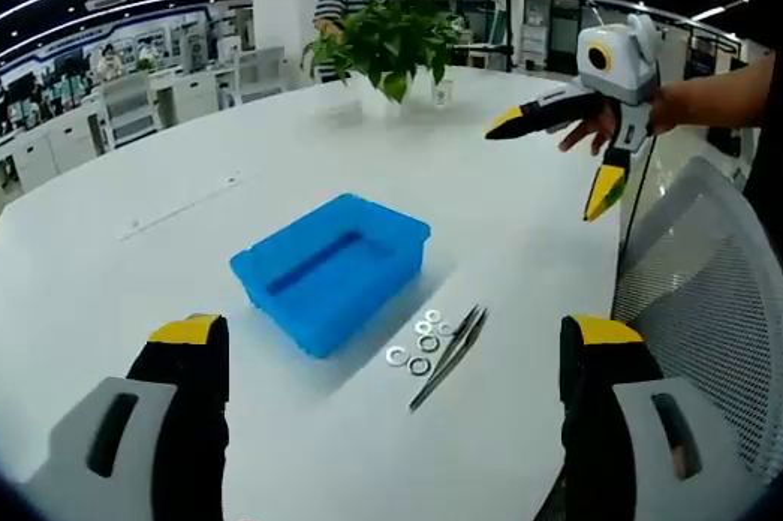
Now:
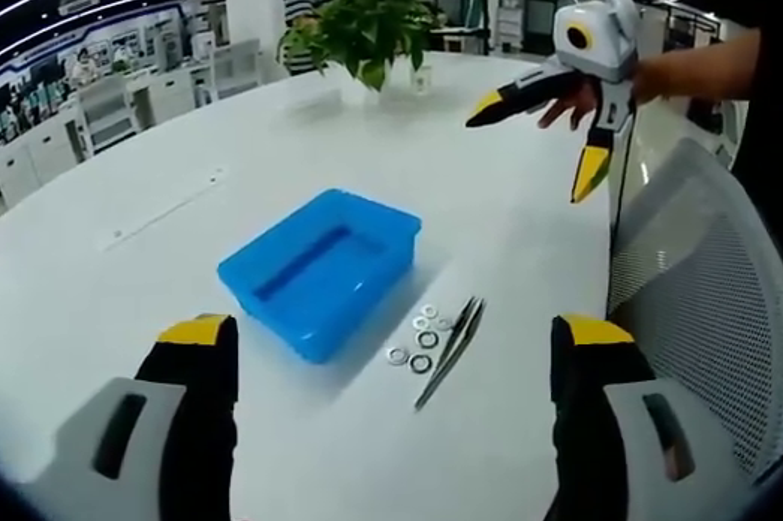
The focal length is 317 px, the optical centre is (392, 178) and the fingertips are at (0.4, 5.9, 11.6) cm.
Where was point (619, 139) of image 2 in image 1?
[635, 161]
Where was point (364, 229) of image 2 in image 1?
[375, 234]
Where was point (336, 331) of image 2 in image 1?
[340, 330]
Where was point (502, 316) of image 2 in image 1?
[505, 324]
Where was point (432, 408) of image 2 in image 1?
[427, 410]
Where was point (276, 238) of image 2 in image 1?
[289, 238]
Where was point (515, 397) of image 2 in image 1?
[514, 404]
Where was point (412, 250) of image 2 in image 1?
[420, 256]
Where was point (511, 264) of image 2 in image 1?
[518, 275]
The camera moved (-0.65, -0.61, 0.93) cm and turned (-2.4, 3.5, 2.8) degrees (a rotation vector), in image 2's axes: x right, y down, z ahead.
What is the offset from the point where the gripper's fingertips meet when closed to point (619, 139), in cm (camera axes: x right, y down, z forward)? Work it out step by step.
Same point in image 1: (635, 161)
Lens distortion: too large to triangulate
Depth by eye ≈ 24.1 cm
Right of the camera ≈ 21.3 cm
Down from the camera ≈ -3.6 cm
Offset = (right, down, depth) − fingertips = (21.3, -3.6, 24.1) − (0.4, 5.9, 11.6) = (20.9, -9.5, 12.5) cm
Between the fingers? no
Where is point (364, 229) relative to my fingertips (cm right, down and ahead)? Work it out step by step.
Same point in image 1: (375, 234)
Lens distortion: small
With the camera's turn undone = (375, 234) rotated by (2.4, -3.5, -2.8) degrees = (358, 222)
Disparity in y = 222 − 229 = -7 px, too small to triangulate
Depth by eye ≈ 35.2 cm
Right of the camera ≈ -3.2 cm
Down from the camera ≈ 5.8 cm
Offset = (right, down, depth) − fingertips = (-3.2, 5.8, 35.2) − (0.4, 5.9, 11.6) = (-3.6, -0.1, 23.6) cm
Between the fingers? no
